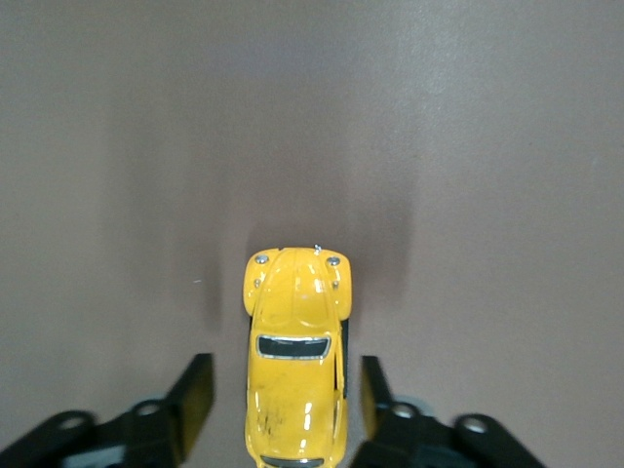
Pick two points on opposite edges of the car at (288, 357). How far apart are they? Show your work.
Actual size ~ 4.0 cm
Opposite edges: (249, 357), (345, 357)
Apparent size = 345 - 249 = 96 px
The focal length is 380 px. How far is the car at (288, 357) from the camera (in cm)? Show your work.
Distance from the camera = focal length * actual size / apparent size = 380 * 4.0 / 96 = 15.8 cm
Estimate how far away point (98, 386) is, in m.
0.182
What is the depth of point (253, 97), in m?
0.171
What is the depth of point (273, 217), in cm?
17.5
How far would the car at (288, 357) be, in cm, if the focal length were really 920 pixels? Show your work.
Distance from the camera = focal length * actual size / apparent size = 920 * 4.0 / 96 = 38.3 cm
